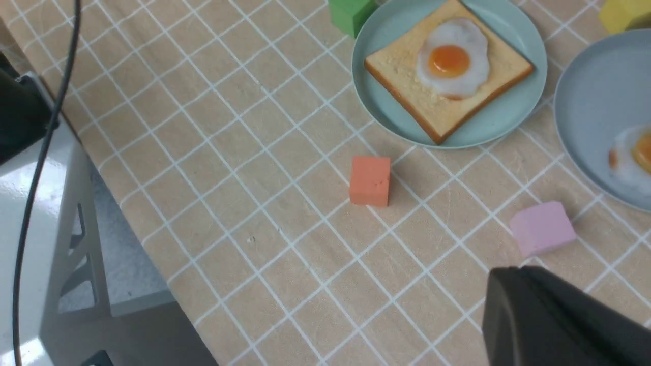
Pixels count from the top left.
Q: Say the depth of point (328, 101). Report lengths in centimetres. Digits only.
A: 47.4
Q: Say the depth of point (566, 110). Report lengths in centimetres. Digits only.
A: 43.8
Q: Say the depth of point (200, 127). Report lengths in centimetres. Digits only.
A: 47.9
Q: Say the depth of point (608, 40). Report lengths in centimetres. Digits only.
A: 44.3
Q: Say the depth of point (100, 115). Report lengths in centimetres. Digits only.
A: 49.6
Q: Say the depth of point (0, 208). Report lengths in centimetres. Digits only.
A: 48.7
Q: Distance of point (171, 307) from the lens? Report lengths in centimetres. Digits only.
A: 68.3
